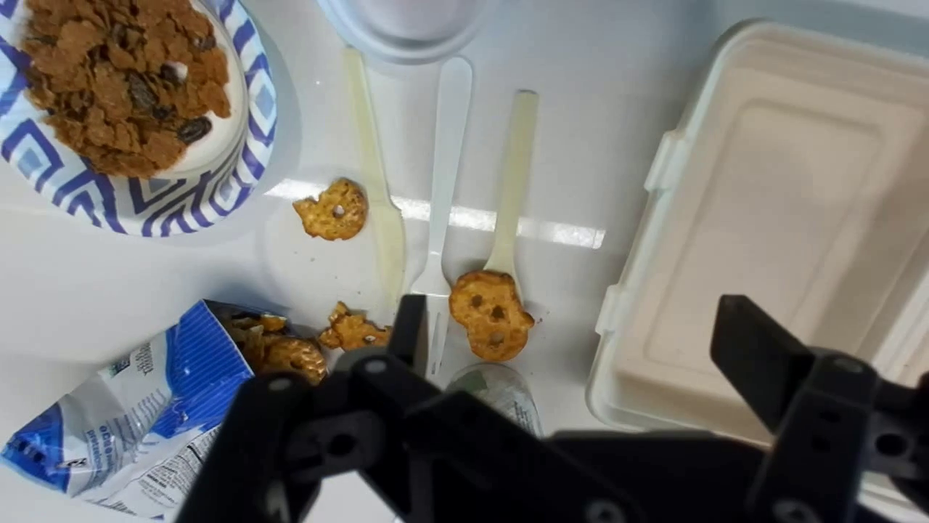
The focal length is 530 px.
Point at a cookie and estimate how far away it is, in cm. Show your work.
Pixel: (485, 307)
Opposite edges: (465, 328), (519, 300)
Apparent size = sqrt((519 - 465)^2 + (328 - 300)^2) = 61 px
Physical size ≈ 3.6 cm
Distance from the camera = focal length * physical size / apparent size = 530 * 3.6 / 61 = 31.3 cm
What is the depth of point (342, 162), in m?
0.30
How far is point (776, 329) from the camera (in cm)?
13.4
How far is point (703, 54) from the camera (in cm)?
26.8
